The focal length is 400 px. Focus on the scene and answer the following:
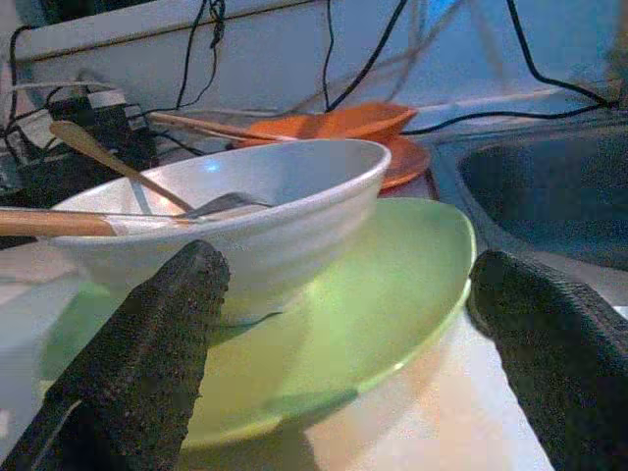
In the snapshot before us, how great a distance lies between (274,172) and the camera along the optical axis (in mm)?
262

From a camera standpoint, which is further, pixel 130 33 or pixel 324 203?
pixel 130 33

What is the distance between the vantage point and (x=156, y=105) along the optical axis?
62.7 cm

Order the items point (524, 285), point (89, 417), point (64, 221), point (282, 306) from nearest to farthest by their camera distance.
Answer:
1. point (89, 417)
2. point (524, 285)
3. point (64, 221)
4. point (282, 306)

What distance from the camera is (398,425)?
0.138 m

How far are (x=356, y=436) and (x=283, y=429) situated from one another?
2.6cm

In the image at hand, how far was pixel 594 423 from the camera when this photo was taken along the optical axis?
0.198 feet

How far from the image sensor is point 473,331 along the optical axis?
172 millimetres

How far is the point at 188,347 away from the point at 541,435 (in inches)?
2.73

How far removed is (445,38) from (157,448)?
0.569 metres

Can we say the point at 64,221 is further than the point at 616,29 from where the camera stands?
No

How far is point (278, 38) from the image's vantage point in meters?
0.543

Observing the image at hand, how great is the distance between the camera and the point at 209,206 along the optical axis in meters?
0.213

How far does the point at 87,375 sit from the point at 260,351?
0.388 feet

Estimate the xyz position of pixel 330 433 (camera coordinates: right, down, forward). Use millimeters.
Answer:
(6, 69, 138)

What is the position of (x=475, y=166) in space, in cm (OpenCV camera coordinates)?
(18.6, -8.1, 45.4)

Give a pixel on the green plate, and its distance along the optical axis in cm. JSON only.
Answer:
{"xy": [383, 304], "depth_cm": 18.9}

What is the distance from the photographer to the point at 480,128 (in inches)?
20.90
